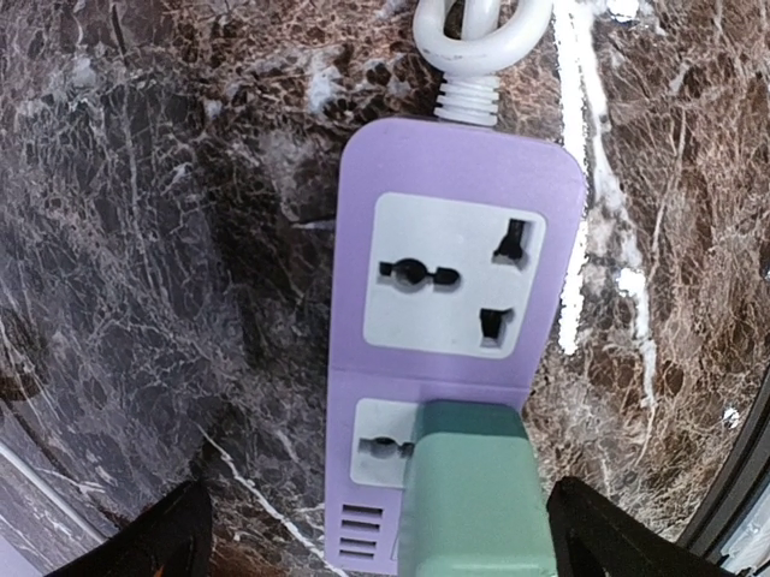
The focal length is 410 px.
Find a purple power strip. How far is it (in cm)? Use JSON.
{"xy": [428, 159], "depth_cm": 7.3}
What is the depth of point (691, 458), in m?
0.141
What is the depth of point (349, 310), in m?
0.087
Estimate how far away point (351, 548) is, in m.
0.130
